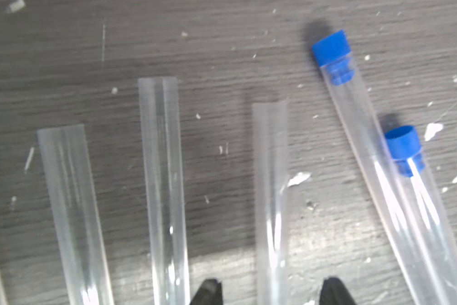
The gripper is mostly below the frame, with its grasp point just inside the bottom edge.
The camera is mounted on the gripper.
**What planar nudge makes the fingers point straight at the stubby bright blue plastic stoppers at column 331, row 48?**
right 1.2 inches, up 2.2 inches

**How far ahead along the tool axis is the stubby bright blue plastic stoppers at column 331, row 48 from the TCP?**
2.9 inches

